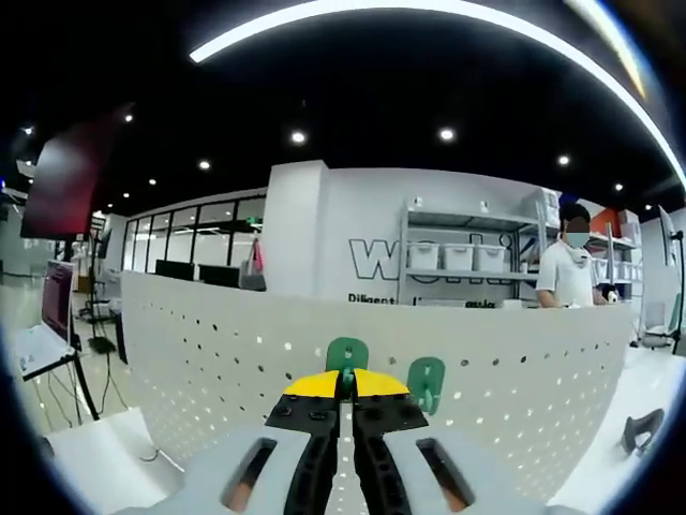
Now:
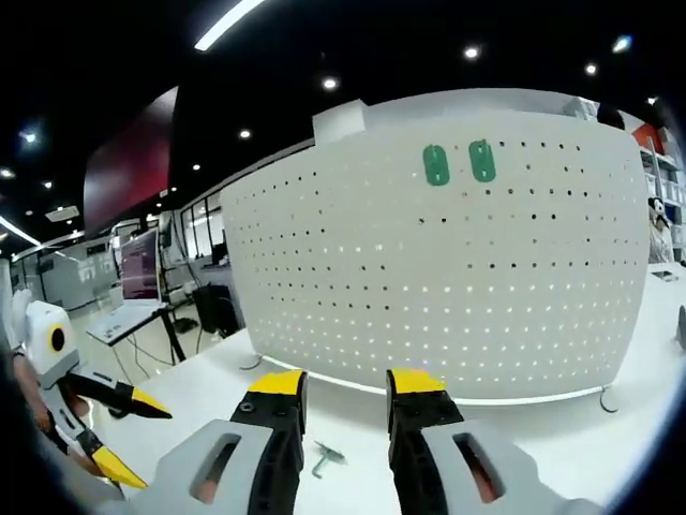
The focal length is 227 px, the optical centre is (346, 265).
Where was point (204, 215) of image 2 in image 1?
[147, 232]
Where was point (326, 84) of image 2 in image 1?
[295, 136]
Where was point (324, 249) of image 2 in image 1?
[208, 411]
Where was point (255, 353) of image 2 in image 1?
[153, 444]
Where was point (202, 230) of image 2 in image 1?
[141, 247]
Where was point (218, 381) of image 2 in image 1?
[120, 464]
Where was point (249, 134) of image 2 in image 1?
[208, 166]
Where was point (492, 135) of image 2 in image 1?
[457, 354]
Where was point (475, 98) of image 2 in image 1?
[436, 180]
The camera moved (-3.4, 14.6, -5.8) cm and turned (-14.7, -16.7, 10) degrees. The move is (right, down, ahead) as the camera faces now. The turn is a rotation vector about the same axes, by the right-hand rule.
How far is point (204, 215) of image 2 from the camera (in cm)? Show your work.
Same point in image 1: (147, 232)
Lens distortion: too large to triangulate
Estimated depth ≈ 489.7 cm
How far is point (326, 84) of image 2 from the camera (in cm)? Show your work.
Same point in image 1: (295, 136)
Lens distortion: too large to triangulate
Estimated depth ≈ 187.8 cm
